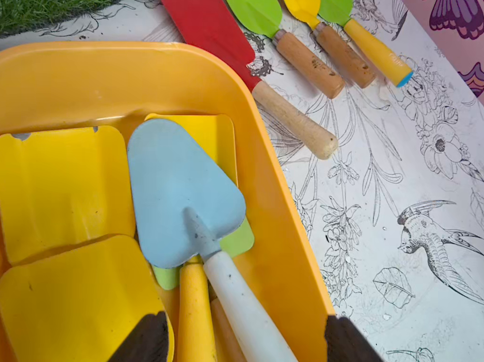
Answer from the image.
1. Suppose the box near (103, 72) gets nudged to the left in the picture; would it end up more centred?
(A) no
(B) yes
(A)
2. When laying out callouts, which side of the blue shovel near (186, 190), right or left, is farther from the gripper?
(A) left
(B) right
(A)
